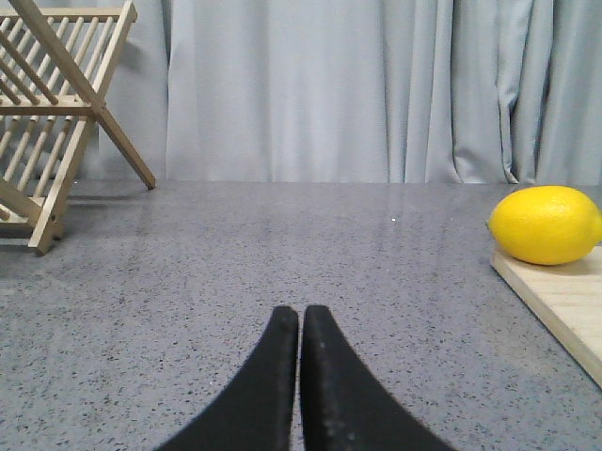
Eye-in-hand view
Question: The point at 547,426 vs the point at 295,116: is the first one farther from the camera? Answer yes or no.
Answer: no

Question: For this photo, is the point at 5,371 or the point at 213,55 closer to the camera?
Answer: The point at 5,371, I think.

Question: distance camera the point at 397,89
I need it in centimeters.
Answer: Roughly 74.6cm from the viewpoint.

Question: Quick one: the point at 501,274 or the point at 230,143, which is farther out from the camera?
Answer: The point at 230,143, I'd say.

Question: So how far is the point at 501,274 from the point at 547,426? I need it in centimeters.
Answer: Somewhere around 18.3cm.

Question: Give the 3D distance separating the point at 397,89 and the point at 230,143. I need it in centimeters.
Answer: Somewhere around 28.5cm.

